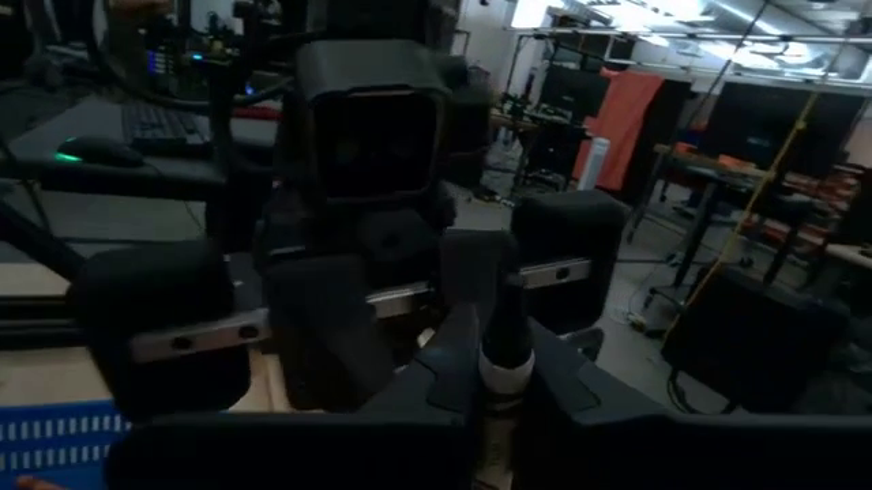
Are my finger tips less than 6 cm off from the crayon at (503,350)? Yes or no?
Yes.
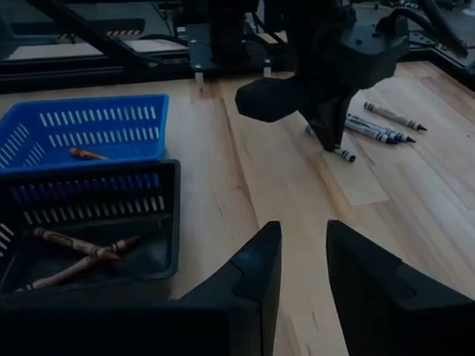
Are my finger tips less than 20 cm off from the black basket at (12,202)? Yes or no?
No.
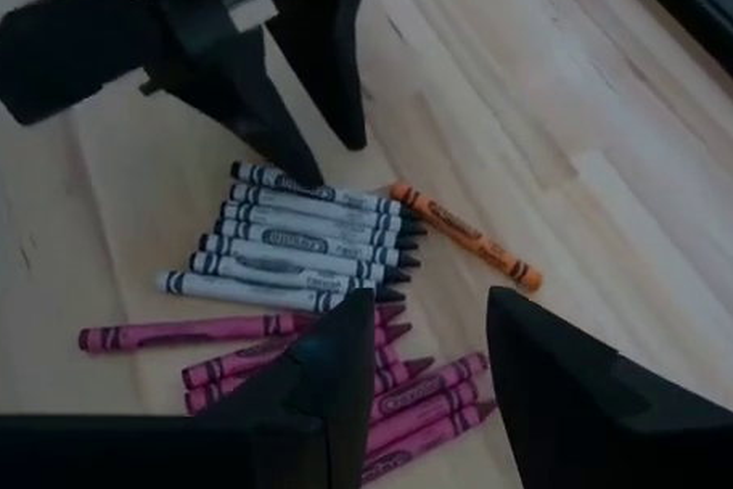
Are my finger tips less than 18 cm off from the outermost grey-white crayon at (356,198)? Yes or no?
Yes.
